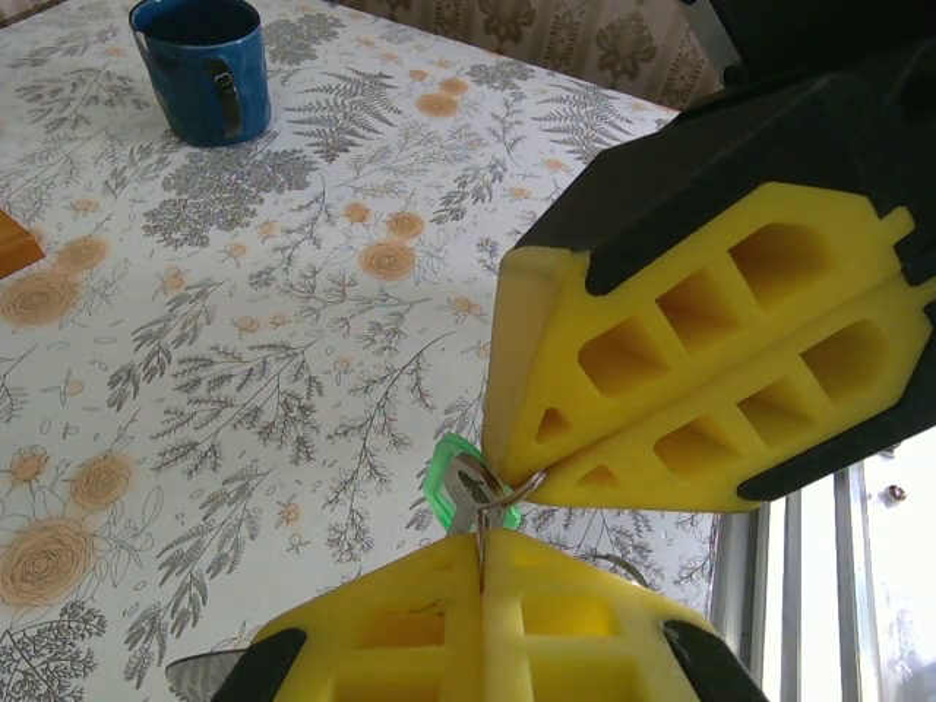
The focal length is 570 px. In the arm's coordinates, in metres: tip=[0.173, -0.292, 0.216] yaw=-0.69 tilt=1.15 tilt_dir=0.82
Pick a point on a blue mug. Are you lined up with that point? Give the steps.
Blue mug: at (223, 65)
Where the gripper would land if lowered straight down: below the picture
Gap right in the picture ≈ -0.166 m
Gap up in the picture ≈ 0.380 m
Picture right, in the arm's axes = (cos(yaw), sin(yaw)) = (cos(-0.69), sin(-0.69)) = (0.771, -0.637)
Picture up, in the arm's axes = (-sin(yaw), cos(yaw)) = (0.637, 0.771)
Move = gap right × picture right + gap up × picture up = -0.166 × (0.771, -0.637) + 0.380 × (0.637, 0.771) = (0.114, 0.399) m
Goal = tip + move = (0.173, -0.292) + (0.114, 0.399) = (0.287, 0.107) m
Length of the move = √(0.114² + 0.399²) = 0.415 m
Lined up (within 0.02 m)? 0.415 ≥ 0.02, so no
